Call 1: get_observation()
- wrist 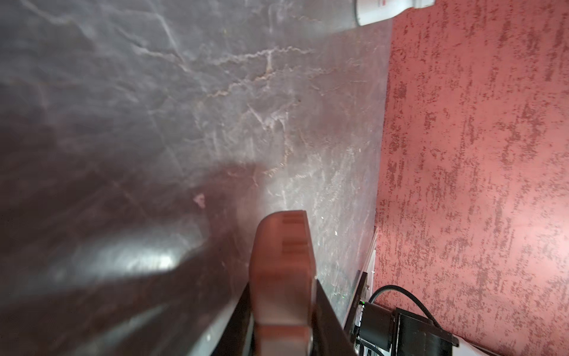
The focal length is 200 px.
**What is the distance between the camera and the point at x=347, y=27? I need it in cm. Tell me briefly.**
It's 20.9 cm away.

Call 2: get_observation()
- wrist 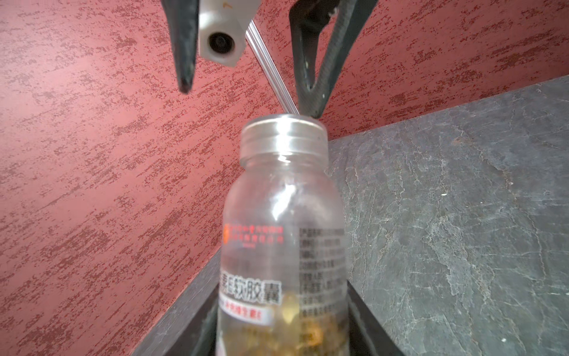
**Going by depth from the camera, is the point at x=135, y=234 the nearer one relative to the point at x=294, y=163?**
No.

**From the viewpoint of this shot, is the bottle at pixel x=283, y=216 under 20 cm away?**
Yes.

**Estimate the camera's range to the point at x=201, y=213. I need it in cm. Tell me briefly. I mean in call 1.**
About 7.9 cm from the camera.

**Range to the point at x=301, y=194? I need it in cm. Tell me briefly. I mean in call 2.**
Roughly 6.8 cm from the viewpoint.

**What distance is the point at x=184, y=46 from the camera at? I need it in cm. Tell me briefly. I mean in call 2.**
The depth is 6.7 cm.

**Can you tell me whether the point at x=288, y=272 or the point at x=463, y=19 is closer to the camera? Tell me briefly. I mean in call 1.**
That would be the point at x=288, y=272.

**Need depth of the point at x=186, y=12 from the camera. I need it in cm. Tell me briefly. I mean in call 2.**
Its depth is about 6.3 cm.

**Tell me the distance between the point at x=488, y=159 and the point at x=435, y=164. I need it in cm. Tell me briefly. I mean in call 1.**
Looks like 10.4 cm.

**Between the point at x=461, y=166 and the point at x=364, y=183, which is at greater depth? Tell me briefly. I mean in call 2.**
The point at x=364, y=183 is the more distant one.

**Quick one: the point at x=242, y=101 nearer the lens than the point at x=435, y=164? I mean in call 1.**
Yes.

